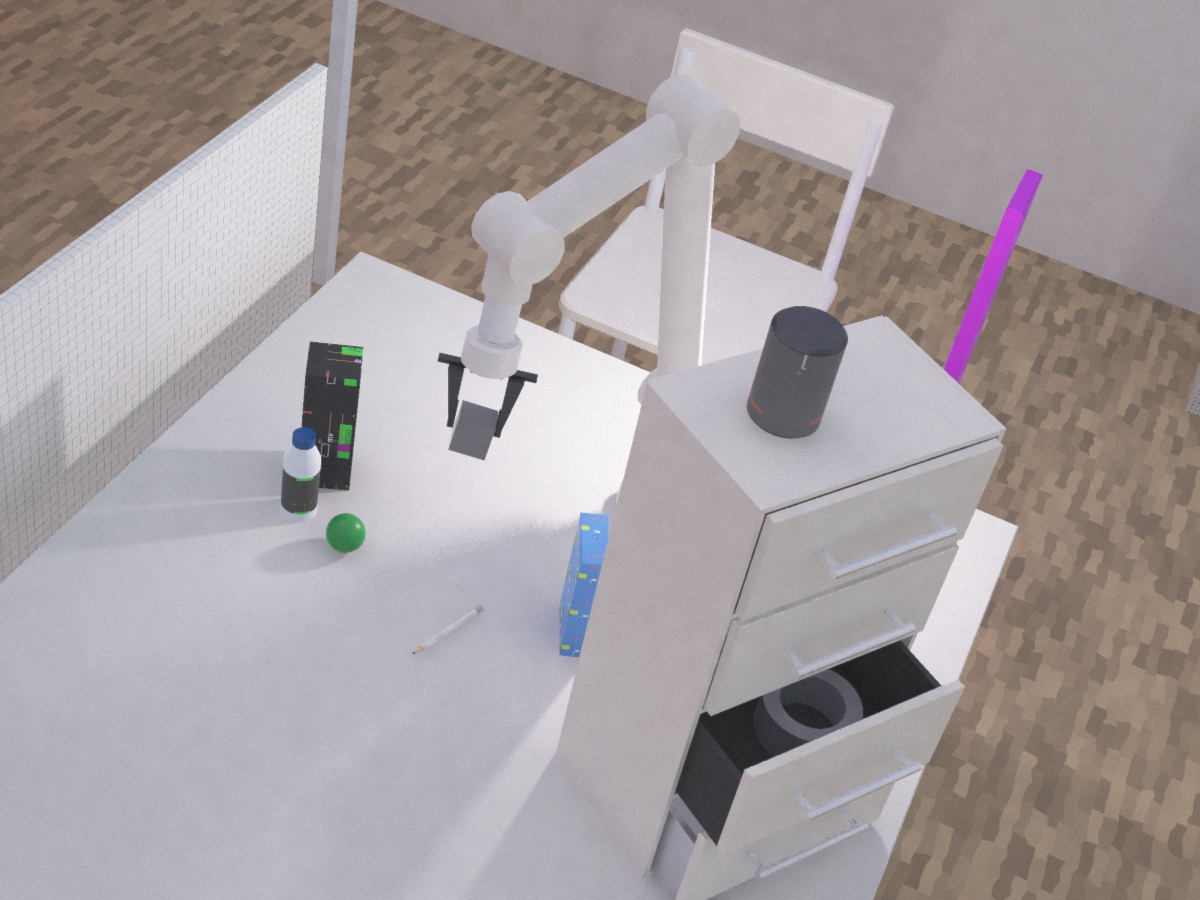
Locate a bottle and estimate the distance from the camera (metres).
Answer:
[300,477], 2.225 metres

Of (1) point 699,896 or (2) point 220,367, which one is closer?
(1) point 699,896

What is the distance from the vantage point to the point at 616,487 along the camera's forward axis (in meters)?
2.437

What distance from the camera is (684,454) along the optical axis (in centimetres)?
165.9

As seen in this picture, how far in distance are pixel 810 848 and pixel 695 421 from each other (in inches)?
22.17

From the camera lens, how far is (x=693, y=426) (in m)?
1.647

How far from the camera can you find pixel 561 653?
217.9 cm

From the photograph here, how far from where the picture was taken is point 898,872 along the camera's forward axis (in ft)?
9.533

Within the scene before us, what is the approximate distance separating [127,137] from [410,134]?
695 mm

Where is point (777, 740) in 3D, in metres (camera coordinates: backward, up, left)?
(-1.902, -0.321, -0.196)

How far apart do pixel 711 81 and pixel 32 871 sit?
198.5 cm

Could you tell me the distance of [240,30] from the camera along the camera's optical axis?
4.604 meters

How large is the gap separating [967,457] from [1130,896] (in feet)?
5.130

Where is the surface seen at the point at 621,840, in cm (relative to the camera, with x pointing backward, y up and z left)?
(-197.4, -44.7, -2.5)

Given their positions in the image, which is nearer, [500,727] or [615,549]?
[615,549]

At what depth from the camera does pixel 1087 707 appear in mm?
3270

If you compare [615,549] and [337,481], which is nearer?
[615,549]

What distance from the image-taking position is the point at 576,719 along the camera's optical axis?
1.994 meters

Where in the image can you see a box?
[333, 408]
